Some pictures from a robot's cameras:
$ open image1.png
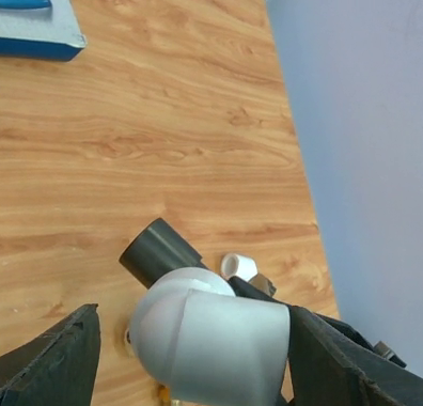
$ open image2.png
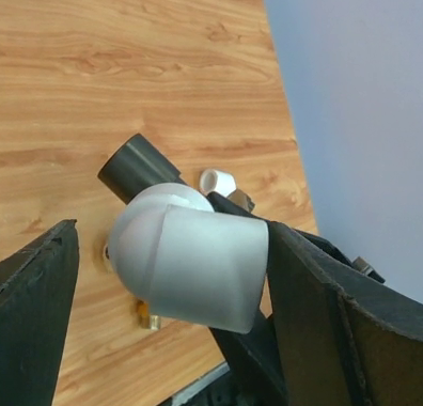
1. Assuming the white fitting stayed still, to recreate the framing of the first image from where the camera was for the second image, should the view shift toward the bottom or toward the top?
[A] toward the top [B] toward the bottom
[A] toward the top
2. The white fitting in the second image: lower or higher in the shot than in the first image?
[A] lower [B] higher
[B] higher
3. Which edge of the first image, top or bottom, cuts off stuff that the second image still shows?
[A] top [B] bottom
[B] bottom
